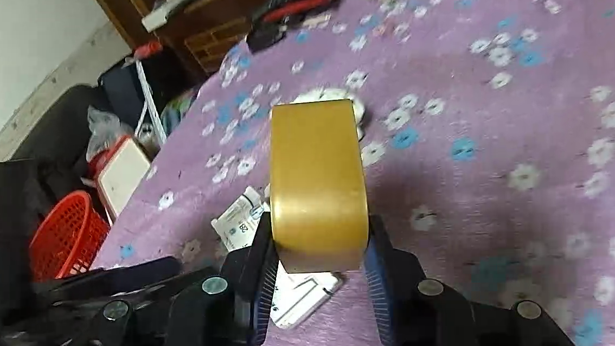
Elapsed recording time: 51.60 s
- What's the depth of the purple tablecloth @ (x=540, y=141) in this frame? In m, please.
- 0.213 m
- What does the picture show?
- A black gripper is holding a gold block-like object over a purple floral cloth with a few items on it.
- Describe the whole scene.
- A gripper with black fingers holds a shiny gold, block-like object above a purple surface printed with white and blue flowers. A white tube and other small items lie on the surface behind it. On the left, there is a red plastic basket among some clutter near a pale wall.
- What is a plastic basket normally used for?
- It is used for holding and carrying things.
- I need the width of the object @ (x=316, y=179). In m, please.
- 0.033 m
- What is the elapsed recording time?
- 51.60 s
